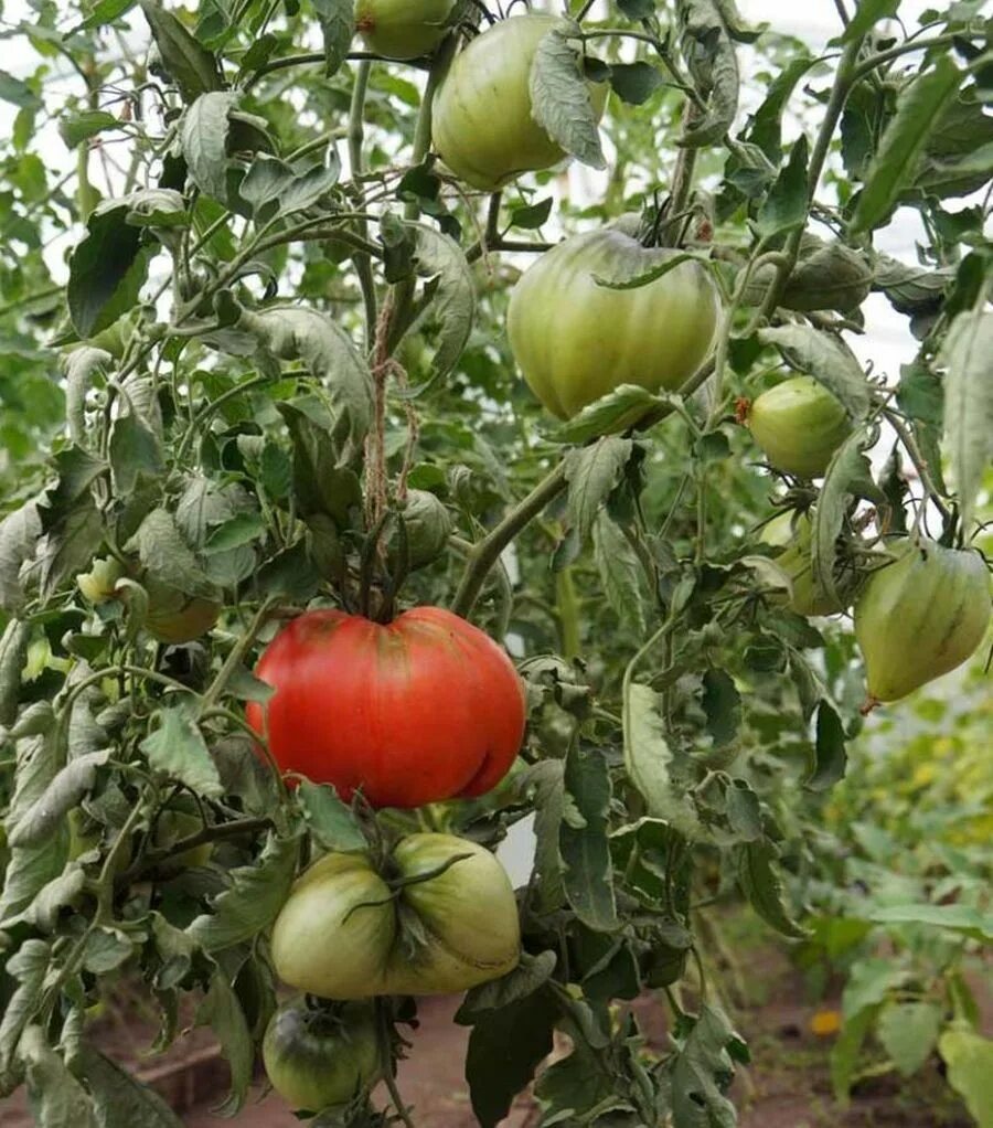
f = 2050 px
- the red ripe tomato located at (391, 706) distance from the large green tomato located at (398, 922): 8.4 cm
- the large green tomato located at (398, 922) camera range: 78.4 cm
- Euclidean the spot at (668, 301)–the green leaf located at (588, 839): 20.9 cm
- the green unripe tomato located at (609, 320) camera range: 77.2 cm
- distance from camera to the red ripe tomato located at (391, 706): 77.3 cm
